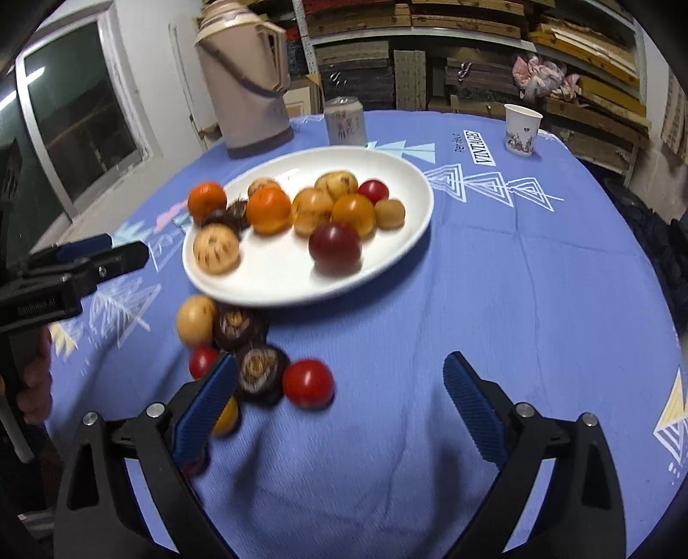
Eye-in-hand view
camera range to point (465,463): 11.0 cm
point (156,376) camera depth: 17.7 cm
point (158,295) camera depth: 24.4 cm
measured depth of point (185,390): 7.9 cm
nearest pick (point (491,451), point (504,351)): point (491,451)
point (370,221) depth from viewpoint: 21.8 cm
